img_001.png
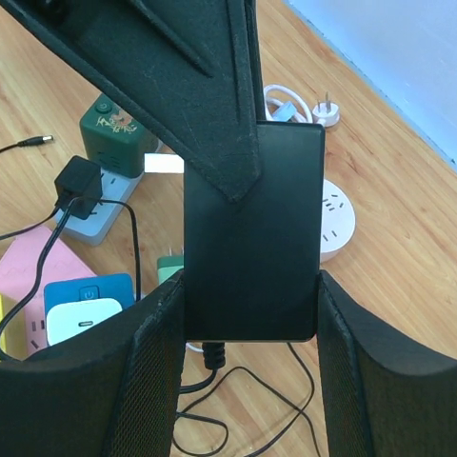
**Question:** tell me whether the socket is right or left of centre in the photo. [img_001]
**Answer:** left

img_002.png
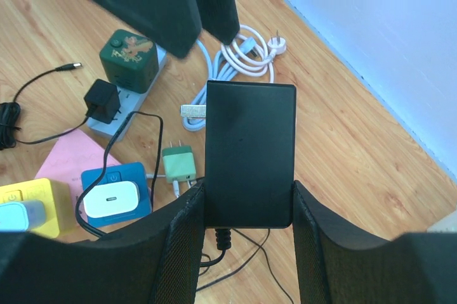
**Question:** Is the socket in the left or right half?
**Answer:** left

